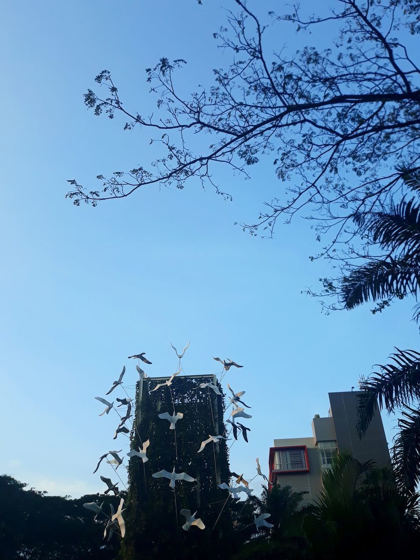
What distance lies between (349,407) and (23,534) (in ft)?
64.5

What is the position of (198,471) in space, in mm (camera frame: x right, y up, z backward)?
(-292, -5077, -14541)

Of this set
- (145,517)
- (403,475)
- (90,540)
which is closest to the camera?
(403,475)

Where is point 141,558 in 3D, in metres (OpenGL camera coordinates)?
(-1.58, -6.44, -12.73)

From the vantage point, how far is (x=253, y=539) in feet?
56.8

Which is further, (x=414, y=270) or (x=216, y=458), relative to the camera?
(x=216, y=458)

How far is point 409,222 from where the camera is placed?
8.27 metres

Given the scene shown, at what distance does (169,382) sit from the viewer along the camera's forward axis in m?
15.6

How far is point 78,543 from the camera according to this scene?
1957cm

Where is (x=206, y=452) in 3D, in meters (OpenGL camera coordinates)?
(-0.11, -4.68, -14.91)

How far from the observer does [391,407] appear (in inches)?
334

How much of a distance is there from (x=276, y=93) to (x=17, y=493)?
18562mm

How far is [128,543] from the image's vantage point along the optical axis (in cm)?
1314

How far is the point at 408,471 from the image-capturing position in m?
8.16

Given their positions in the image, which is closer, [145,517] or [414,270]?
[414,270]

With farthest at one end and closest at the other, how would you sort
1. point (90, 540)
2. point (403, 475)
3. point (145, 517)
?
point (90, 540) > point (145, 517) > point (403, 475)

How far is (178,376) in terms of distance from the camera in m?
16.6

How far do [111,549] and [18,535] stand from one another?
3.23 metres

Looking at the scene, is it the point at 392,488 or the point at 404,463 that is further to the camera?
the point at 392,488

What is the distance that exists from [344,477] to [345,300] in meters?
4.40

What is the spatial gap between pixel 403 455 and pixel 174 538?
7042 mm

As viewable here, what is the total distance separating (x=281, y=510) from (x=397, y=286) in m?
15.8

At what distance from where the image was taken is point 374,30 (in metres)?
6.02
